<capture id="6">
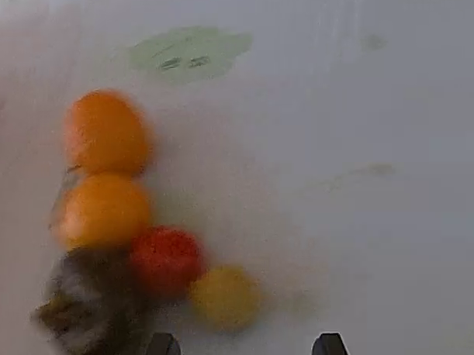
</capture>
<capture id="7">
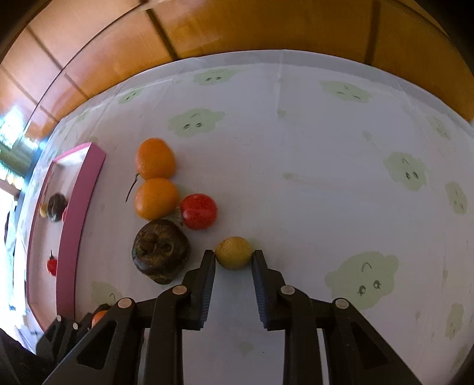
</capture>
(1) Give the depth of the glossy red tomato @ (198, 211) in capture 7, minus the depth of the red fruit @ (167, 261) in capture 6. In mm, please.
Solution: -40
